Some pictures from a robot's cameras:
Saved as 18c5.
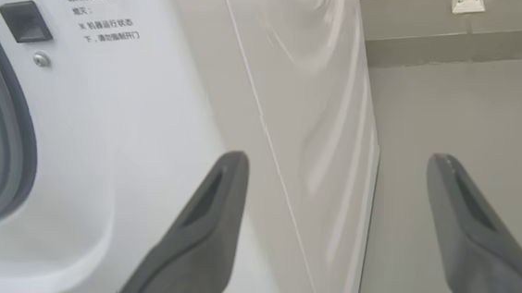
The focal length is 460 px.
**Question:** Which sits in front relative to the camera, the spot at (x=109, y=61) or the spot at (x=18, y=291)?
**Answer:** the spot at (x=109, y=61)

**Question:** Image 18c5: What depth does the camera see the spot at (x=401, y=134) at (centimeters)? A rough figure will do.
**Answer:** approx. 80 centimeters

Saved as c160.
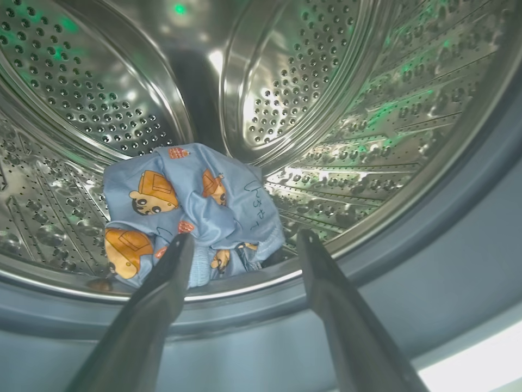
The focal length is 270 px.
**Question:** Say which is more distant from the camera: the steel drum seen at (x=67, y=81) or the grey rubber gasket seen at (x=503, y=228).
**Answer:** the steel drum

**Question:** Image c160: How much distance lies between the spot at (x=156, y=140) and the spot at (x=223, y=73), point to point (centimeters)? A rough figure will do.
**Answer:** approx. 15 centimeters

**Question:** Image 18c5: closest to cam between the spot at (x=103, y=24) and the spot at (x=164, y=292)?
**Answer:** the spot at (x=164, y=292)

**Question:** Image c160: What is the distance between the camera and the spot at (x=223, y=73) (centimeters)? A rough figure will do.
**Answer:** approx. 36 centimeters

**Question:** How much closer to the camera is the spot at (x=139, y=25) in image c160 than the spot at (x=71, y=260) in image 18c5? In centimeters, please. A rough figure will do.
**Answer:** 8 centimeters

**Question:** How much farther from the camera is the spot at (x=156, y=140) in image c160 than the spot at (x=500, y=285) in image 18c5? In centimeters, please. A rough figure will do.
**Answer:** 35 centimeters

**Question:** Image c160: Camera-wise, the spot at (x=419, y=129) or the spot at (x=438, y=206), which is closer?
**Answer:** the spot at (x=438, y=206)

